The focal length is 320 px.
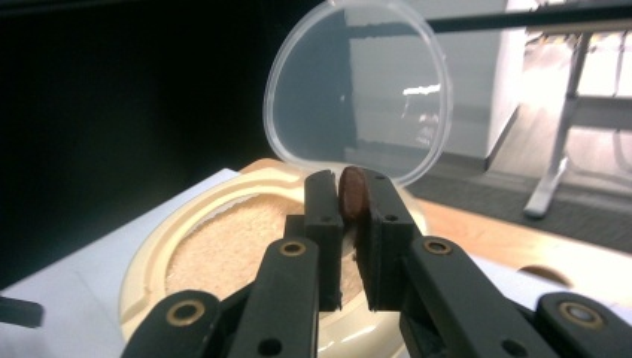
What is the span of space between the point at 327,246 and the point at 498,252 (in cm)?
38.4

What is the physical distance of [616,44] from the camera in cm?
173.4

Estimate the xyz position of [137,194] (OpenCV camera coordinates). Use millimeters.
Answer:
(-643, 54, 1171)

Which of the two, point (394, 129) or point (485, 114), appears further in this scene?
point (485, 114)

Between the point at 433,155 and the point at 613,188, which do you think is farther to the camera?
the point at 613,188

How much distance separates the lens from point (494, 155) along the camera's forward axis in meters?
1.890

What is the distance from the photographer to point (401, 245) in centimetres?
7.8

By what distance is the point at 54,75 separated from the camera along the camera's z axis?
3.016 feet

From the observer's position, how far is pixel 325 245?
0.081 metres

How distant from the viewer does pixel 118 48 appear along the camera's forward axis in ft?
3.313

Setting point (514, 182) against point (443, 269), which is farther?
point (514, 182)

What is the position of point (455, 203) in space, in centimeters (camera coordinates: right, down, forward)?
(68.7, 11.7, 157.5)

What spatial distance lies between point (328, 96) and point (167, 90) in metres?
1.083

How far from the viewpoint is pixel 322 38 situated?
245mm

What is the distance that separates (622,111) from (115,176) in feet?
8.006

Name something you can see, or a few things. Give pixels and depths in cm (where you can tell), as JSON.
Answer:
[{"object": "spoon handle", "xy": [351, 193]}, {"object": "bin", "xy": [149, 257], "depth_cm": 21.1}]

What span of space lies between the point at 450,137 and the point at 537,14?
0.992m

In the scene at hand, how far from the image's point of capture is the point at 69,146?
3.257ft
